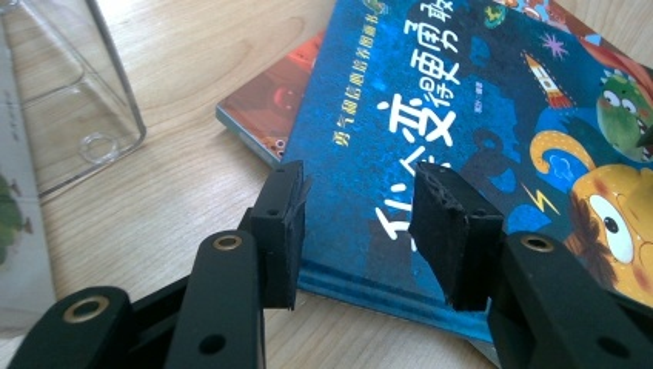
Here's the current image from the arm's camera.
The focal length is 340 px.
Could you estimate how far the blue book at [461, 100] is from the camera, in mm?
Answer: Estimated at 179 mm.
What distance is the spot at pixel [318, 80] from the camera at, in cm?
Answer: Somewhere near 16.1 cm.
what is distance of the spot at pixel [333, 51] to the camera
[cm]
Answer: About 17.1 cm from the camera.
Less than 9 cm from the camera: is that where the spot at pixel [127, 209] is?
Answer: no
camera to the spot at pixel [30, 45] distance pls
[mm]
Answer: Somewhere near 162 mm.
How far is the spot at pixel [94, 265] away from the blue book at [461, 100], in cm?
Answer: Just about 18.8 cm.
